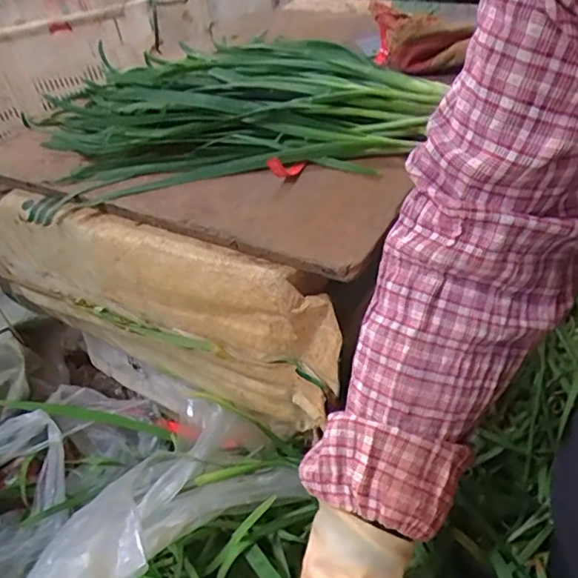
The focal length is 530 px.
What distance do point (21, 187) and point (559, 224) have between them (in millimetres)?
483

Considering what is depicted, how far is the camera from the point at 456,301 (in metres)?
0.317

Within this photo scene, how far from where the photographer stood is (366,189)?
445mm

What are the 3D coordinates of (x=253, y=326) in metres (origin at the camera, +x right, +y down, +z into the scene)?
(-0.028, 0.030, 0.420)

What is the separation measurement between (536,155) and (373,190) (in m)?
0.184

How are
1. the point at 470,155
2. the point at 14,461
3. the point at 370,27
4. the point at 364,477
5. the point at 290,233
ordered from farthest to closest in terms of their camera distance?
the point at 370,27, the point at 14,461, the point at 290,233, the point at 364,477, the point at 470,155

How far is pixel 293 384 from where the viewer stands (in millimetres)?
435

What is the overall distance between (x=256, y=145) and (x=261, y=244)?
0.415 feet

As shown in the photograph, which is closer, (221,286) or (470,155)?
(470,155)

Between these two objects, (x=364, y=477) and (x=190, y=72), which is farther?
(x=190, y=72)

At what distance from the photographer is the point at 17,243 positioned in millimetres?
546

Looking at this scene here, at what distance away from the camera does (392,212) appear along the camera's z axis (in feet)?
1.371

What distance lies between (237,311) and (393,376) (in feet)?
0.481

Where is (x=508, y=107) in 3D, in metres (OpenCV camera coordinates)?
(0.110, -0.091, 0.267)

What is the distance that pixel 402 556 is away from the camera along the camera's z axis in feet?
1.047

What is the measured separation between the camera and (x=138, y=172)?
0.499 metres

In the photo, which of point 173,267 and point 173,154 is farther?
point 173,154

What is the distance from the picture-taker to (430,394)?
0.322 metres

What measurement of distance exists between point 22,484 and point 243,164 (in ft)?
1.430

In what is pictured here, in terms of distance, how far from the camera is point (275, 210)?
44.0cm

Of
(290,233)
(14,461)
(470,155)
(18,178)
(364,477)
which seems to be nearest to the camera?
(470,155)

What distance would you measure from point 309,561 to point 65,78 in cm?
116.9

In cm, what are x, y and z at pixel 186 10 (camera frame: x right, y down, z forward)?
(-28.3, -76.7, 146.4)
